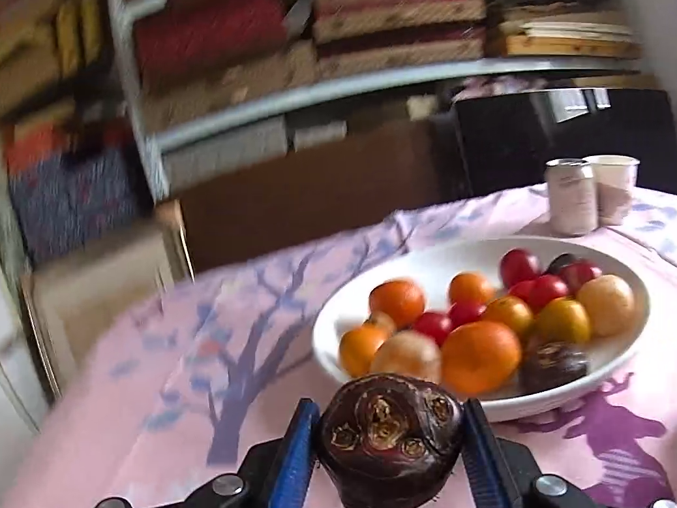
If I drew a straight line from the heaped oranges at (481, 357) to the dark knobbly fruit at (391, 445), how long would it be?
(a) 6.2 centimeters
(b) 12.2 centimeters
(b) 12.2 centimeters
How wide is the dark knobbly fruit, so I know how far to open the claw?
(a) 11.0 centimeters
(b) 2.6 centimeters
(c) 6.8 centimeters
(d) 4.3 centimeters
(d) 4.3 centimeters
Depth-wise, which is further back, the dark knobbly fruit or the heaped oranges?
(a) the dark knobbly fruit
(b) the heaped oranges
(b) the heaped oranges
